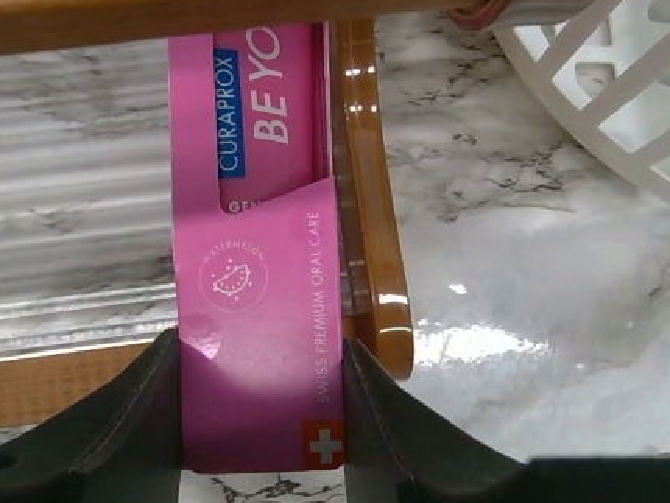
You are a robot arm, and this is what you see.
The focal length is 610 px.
**Question:** Looking at this photo, is the surface at column 265, row 2 or the surface at column 430, row 276 farther from where the picture was taken?
**Answer:** surface at column 430, row 276

**Question:** what is distance of the surface at column 549, row 119 to the camera
Use mm.
**Answer:** 230

**Question:** camera to the surface at column 656, row 352 distance pls
Use mm.
**Answer:** 216

**Question:** Which one's further back, the surface at column 664, row 443 or the surface at column 399, row 411?
**Answer:** surface at column 664, row 443

**Question:** In this picture, how far from the camera is the surface at column 557, row 189, in mm?
**Answer:** 225

**Question:** Measure how far the surface at column 557, row 189 and the surface at column 399, row 411 are from each other. Use mm.
**Answer:** 154

